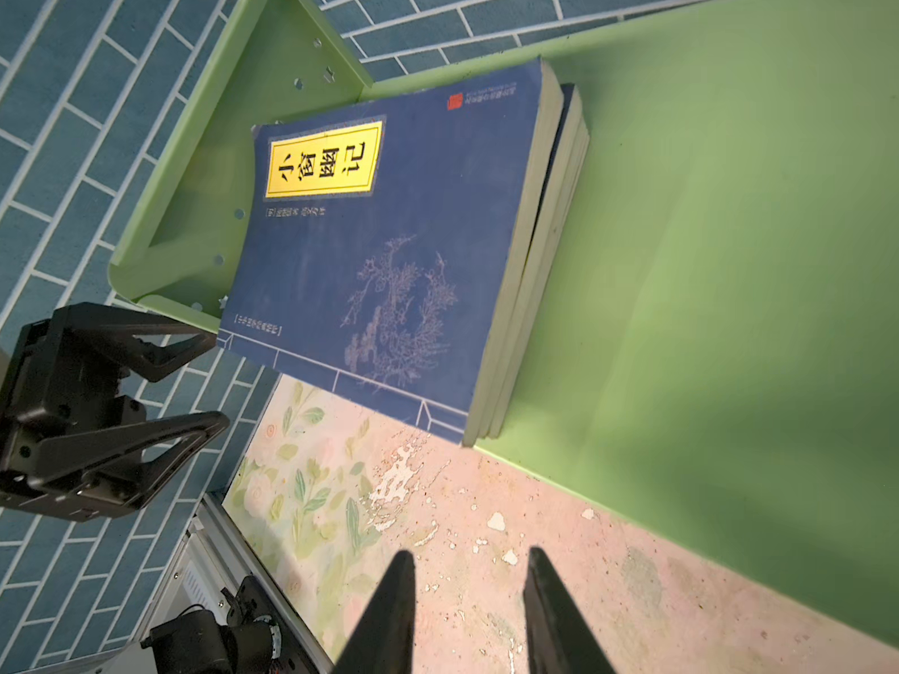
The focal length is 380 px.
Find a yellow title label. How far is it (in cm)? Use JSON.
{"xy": [326, 161], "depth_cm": 20.0}
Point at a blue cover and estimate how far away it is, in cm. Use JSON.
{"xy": [360, 306], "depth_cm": 16.9}
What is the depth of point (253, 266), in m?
0.225
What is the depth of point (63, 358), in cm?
20.4
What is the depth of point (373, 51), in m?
0.590
